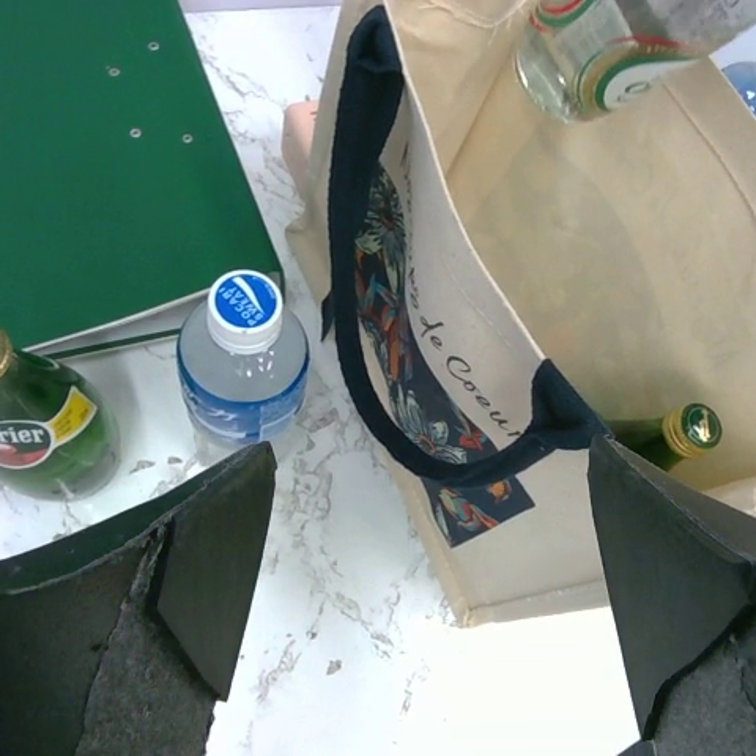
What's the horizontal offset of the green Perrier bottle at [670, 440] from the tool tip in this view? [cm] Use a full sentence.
Relative to the jaws, the side-to-side position of the green Perrier bottle at [670, 440] is 12.5 cm to the right.
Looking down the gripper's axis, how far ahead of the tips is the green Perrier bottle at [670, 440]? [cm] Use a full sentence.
The forward offset of the green Perrier bottle at [670, 440] from the gripper's fingertips along the gripper's pointing direction is 10.1 cm.
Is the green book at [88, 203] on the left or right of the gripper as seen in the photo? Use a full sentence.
Aligning the TCP with the green book at [88, 203] requires a shift to the left.
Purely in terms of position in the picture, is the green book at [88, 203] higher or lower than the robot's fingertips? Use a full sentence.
The green book at [88, 203] is higher in the picture.
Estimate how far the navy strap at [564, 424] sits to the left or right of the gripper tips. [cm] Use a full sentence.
Seen from the wrist camera, the navy strap at [564, 424] is offset from the fingertips by 4.8 cm to the right.
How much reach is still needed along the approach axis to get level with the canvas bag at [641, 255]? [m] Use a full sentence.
Ignoring sideways offset, the canvas bag at [641, 255] is ahead of the fingertips along the gripper's pointing direction by 0.227 m.
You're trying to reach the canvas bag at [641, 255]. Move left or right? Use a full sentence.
The canvas bag at [641, 255] lies to the gripper's right.
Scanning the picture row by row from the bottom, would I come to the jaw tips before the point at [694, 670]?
No.
